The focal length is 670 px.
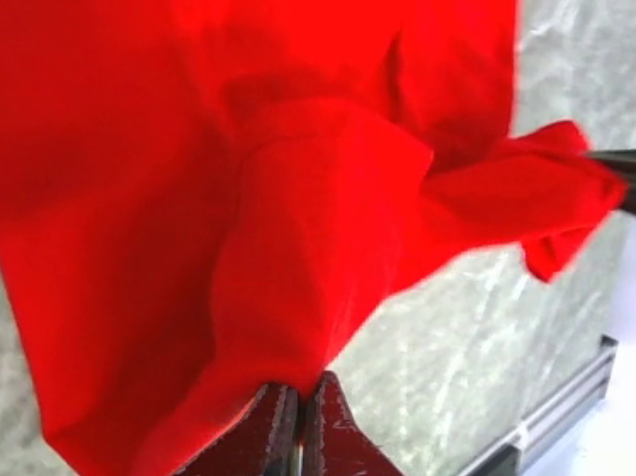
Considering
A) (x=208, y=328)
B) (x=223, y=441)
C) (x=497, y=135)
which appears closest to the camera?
(x=223, y=441)

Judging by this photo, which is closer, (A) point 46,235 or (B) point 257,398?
(B) point 257,398

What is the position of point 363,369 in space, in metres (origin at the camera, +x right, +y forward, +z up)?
(0.025, 0.361, -0.073)

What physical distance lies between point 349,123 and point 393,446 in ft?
0.93

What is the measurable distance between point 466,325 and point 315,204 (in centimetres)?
29.4

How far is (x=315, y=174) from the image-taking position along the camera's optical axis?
16.9cm

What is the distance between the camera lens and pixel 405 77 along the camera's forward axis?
293 millimetres

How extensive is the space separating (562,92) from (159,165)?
290 millimetres

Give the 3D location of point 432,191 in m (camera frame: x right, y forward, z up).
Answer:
(0.039, 0.230, 0.016)

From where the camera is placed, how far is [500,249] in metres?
0.43

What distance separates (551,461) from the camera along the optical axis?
0.64 metres

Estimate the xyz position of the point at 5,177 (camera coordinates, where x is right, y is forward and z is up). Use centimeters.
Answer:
(-9.0, 19.6, 1.7)

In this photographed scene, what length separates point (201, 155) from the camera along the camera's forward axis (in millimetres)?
238

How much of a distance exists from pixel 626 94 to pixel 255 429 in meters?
0.48

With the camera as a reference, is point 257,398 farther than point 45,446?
No

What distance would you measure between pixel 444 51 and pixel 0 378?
8.96 inches

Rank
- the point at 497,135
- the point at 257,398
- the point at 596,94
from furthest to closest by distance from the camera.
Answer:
the point at 596,94 > the point at 497,135 > the point at 257,398

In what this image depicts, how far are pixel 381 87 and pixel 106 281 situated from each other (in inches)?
5.55

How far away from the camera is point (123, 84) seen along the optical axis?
0.21 m

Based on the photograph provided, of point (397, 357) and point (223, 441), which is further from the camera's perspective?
point (397, 357)

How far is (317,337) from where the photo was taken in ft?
0.46

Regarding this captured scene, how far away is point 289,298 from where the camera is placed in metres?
0.15

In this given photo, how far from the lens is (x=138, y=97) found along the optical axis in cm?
21.5
